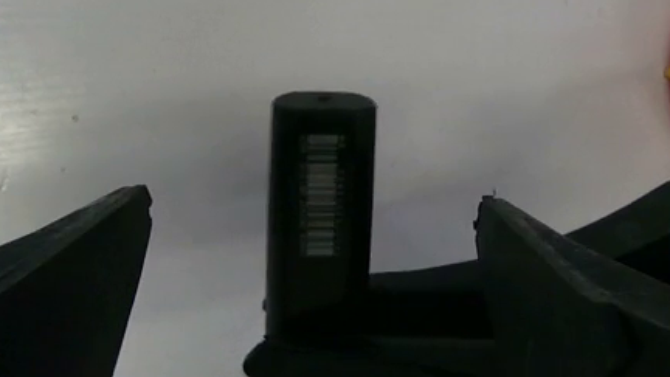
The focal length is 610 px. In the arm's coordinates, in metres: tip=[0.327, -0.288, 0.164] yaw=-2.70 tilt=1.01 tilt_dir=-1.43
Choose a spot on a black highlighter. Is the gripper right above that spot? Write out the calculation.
Black highlighter: at (321, 219)
Where the gripper would land: (307, 207)
Error right in the image: about 0.004 m
Error up in the image: about -0.003 m
Image right, in the arm's axes = (cos(yaw), sin(yaw)) = (cos(-2.70), sin(-2.70)) = (-0.904, -0.427)
Image up, in the arm's axes = (-sin(yaw), cos(yaw)) = (0.427, -0.904)
Move = error right * image right + error up * image up = 0.004 * (-0.904, -0.427) + (-0.003) * (0.427, -0.904) = (-0.005, 0.001) m
Goal = tip + move = (0.327, -0.288) + (-0.005, 0.001) = (0.322, -0.287) m
Length of the move = sqrt((-0.005)^2 + 0.001^2) = 0.005 m
Lined up (within 0.02 m)? 0.005 < 0.02, so yes
